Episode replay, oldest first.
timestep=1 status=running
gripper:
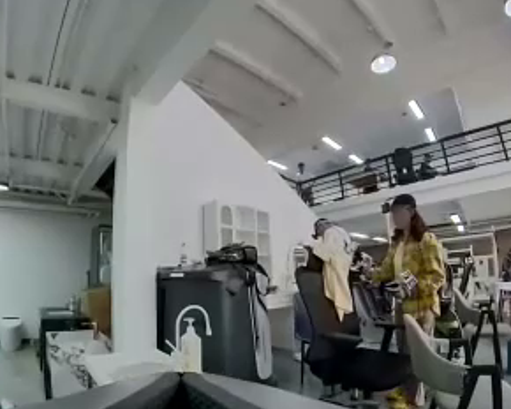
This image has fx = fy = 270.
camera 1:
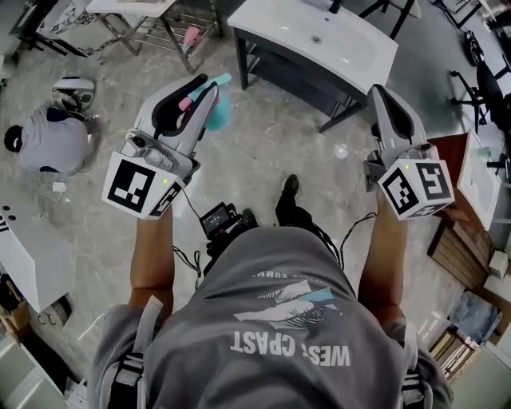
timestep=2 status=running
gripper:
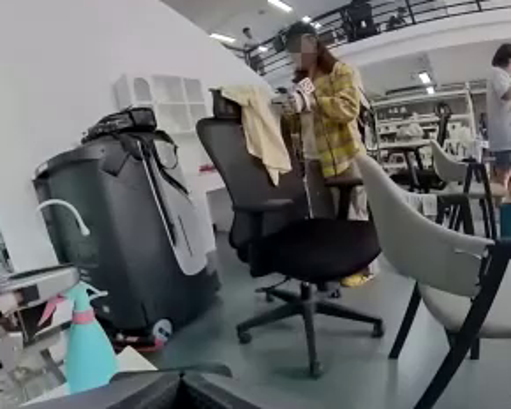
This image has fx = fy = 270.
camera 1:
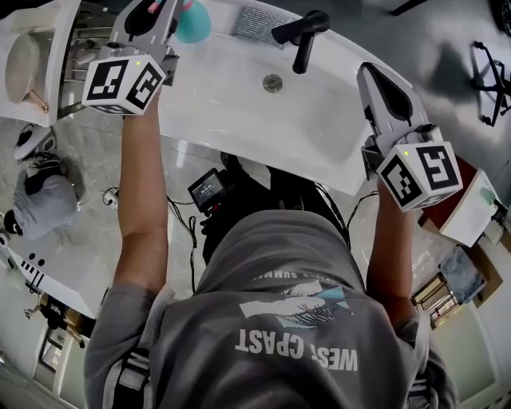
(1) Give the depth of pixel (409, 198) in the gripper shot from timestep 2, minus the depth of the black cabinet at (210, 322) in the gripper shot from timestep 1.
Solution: -0.65 m
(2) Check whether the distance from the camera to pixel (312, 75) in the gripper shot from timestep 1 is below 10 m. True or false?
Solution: true
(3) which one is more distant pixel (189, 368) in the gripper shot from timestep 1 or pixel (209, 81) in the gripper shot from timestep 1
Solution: pixel (209, 81) in the gripper shot from timestep 1
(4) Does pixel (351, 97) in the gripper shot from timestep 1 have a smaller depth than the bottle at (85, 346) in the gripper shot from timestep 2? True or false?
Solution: false
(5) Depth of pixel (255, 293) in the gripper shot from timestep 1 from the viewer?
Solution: 1.73 m
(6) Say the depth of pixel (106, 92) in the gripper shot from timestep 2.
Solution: 2.18 m
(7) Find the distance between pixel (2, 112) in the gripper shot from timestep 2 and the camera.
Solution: 0.96 m
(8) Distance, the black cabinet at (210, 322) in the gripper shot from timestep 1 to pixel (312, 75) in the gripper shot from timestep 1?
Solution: 7.09 m
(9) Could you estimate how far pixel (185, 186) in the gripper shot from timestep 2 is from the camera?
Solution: 1.48 m
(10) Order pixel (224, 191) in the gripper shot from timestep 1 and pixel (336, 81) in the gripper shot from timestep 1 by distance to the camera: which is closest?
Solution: pixel (224, 191) in the gripper shot from timestep 1
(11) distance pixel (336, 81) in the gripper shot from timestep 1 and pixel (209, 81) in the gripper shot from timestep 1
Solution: 3.38 m
